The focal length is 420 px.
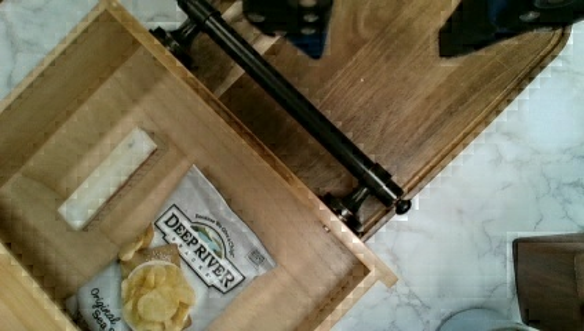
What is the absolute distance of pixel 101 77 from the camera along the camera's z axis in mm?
455

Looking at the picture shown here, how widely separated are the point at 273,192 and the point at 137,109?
0.174m

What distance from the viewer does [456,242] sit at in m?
0.453

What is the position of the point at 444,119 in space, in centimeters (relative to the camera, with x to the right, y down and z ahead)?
(15.4, -4.4, 45.0)

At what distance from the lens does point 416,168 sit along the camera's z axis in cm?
44.9

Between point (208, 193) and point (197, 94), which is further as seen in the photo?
point (208, 193)

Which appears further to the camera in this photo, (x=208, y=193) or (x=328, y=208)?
(x=208, y=193)

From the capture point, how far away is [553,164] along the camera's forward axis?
0.451 meters

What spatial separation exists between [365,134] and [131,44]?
26.6 centimetres

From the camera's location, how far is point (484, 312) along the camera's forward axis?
1.413 ft

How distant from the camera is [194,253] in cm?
41.0

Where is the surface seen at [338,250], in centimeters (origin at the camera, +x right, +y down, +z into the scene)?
(4.0, 9.1, 43.4)

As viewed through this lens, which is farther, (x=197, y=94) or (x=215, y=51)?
(x=215, y=51)

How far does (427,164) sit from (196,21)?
0.276 m

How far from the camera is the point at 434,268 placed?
1.486ft

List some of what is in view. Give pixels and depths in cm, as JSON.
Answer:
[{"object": "chips bag", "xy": [186, 254], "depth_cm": 41.1}, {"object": "dark wooden tray", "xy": [386, 88], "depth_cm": 45.8}, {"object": "black bar handle", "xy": [296, 104], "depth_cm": 39.1}, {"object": "small pale block", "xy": [106, 179], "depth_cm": 42.4}]

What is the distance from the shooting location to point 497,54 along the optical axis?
45.0 cm

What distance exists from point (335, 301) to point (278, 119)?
0.199m
